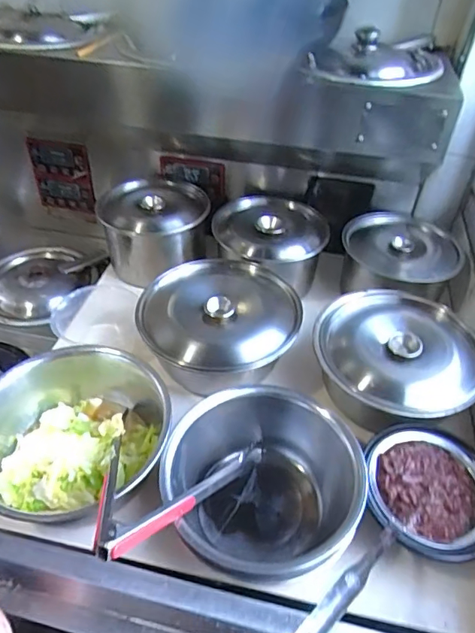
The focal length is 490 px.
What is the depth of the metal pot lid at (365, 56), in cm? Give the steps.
Edge pixels: (307, 53), (444, 66)
True size ≈ 21.9 cm
Size in pixels = √((444 - 307)² + (66 - 53)²) = 138 px
Depth = focal length · true size / size in pixels = 490 · 21.9 / 138 = 77.8 cm
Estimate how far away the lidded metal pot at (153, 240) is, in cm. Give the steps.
Edge pixels: (95, 210), (210, 210)
True size ≈ 23.7 cm
Size in pixels = 210 - 95 = 115 px
Depth = focal length · true size / size in pixels = 490 · 23.7 / 115 = 101.0 cm
